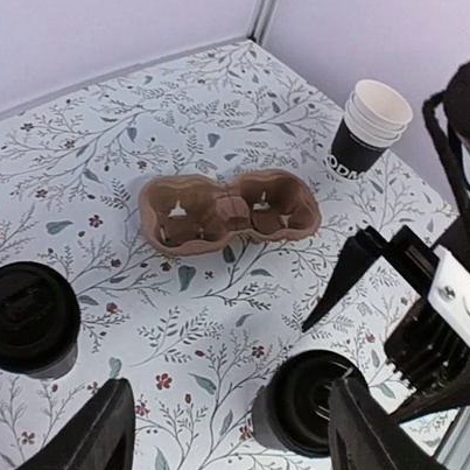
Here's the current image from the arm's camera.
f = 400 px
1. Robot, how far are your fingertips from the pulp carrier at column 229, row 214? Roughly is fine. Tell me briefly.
That's about 35 centimetres.
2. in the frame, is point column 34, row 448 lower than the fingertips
Yes.
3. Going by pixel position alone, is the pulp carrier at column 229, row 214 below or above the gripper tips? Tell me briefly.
The pulp carrier at column 229, row 214 appears above the gripper tips in the image.
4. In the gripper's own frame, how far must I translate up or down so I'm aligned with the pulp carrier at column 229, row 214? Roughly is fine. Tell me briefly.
The gripper should go 12 centimetres down.
